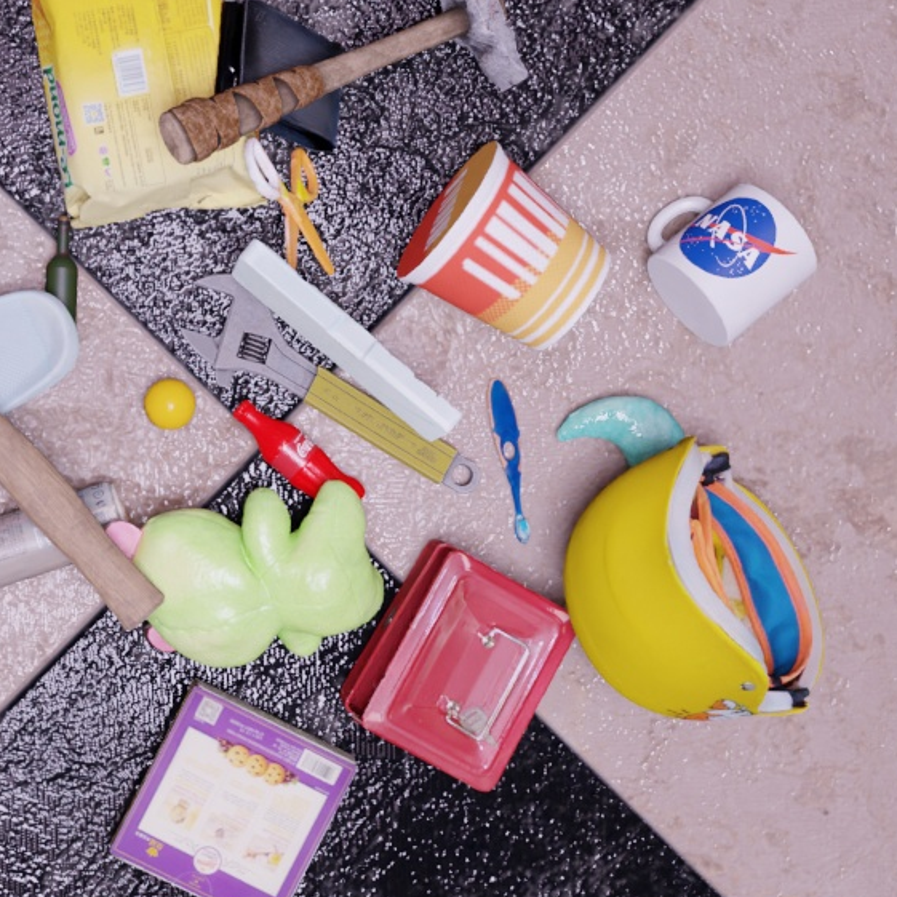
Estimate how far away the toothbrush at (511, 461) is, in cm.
116.7
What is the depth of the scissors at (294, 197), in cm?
111.4
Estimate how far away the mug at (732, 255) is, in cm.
114.9
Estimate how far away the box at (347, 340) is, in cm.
109.8
